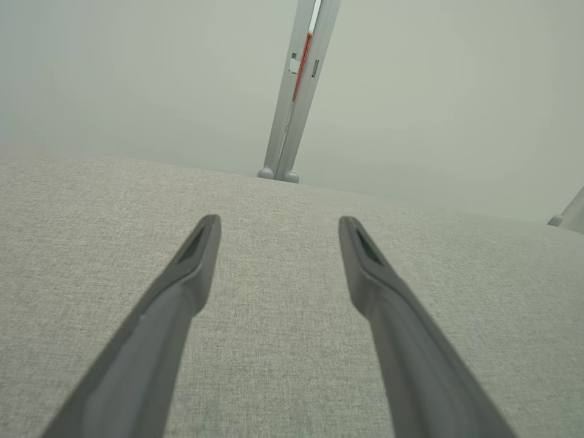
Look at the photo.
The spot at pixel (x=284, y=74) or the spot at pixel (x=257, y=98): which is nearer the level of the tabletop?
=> spot at pixel (x=257, y=98)
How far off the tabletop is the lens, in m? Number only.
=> 0.175
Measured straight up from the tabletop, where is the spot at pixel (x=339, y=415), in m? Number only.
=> 0.000
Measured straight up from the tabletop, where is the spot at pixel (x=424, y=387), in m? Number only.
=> 0.123
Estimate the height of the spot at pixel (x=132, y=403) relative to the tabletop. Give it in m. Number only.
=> 0.112
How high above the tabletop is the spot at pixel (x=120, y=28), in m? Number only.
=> 0.102
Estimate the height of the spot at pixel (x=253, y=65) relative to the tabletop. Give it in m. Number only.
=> 0.083
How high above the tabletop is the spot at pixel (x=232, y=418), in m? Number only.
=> 0.000
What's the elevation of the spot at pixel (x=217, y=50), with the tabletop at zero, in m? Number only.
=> 0.097
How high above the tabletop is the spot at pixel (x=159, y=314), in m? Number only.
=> 0.114
